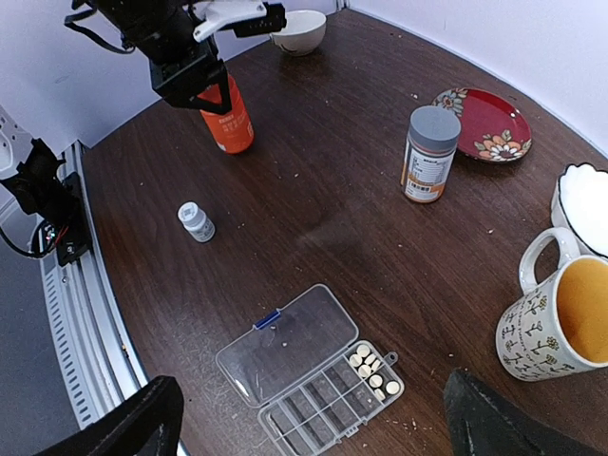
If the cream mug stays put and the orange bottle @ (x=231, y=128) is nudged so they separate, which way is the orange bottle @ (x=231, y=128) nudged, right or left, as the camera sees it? left
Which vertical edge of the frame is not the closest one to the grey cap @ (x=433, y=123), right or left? left
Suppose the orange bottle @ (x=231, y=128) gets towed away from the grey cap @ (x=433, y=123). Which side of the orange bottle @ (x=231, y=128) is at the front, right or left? left
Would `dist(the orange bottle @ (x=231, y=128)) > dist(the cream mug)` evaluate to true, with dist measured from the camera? yes
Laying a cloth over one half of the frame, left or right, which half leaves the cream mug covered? right
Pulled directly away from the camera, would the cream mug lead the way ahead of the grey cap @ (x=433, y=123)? no
